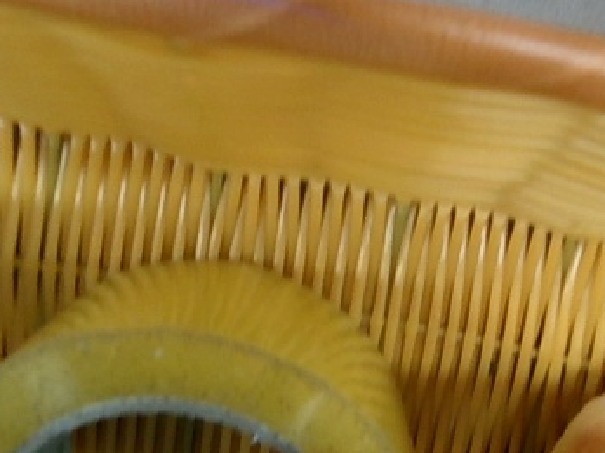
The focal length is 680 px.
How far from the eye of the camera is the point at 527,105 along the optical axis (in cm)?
10.4

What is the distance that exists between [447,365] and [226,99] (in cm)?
9.4

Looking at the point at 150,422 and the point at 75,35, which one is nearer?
the point at 75,35

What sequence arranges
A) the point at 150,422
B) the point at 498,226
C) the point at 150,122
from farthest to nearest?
the point at 150,422
the point at 498,226
the point at 150,122

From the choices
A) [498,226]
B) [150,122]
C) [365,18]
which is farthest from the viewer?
[498,226]

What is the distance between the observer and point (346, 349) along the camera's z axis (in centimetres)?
15.1

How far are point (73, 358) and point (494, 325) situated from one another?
102mm

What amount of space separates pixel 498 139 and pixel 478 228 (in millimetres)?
50

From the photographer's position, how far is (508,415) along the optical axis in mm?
178

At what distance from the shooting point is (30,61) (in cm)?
12.3

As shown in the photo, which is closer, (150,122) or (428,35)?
(428,35)

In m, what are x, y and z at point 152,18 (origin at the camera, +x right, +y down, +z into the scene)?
(-0.022, -0.030, 0.100)

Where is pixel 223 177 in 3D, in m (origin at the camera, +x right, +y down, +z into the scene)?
(-0.019, -0.012, 0.169)

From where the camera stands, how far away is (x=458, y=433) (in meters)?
0.179

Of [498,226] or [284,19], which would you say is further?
[498,226]

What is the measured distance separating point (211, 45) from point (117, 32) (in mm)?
14

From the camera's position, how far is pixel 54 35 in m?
0.109

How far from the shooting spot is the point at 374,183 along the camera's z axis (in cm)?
15.8

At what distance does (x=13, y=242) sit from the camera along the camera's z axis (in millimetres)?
173

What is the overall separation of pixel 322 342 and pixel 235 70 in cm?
6.2

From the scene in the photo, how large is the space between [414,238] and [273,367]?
0.057m

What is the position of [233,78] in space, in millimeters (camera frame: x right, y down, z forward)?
(-11, -24, 113)

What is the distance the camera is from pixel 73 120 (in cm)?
15.4
